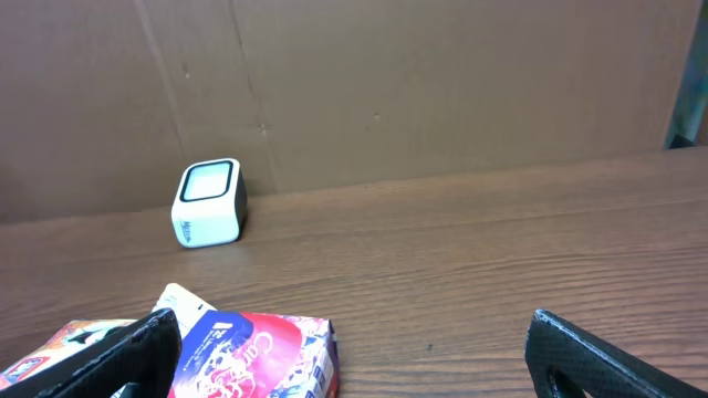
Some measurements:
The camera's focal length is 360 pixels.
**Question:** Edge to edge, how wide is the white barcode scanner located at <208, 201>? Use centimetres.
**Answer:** Approximately 10.3 centimetres

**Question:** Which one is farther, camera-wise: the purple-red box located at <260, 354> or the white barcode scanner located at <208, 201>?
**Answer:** The white barcode scanner

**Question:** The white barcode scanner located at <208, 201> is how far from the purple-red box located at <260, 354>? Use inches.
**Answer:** Approximately 12.1 inches

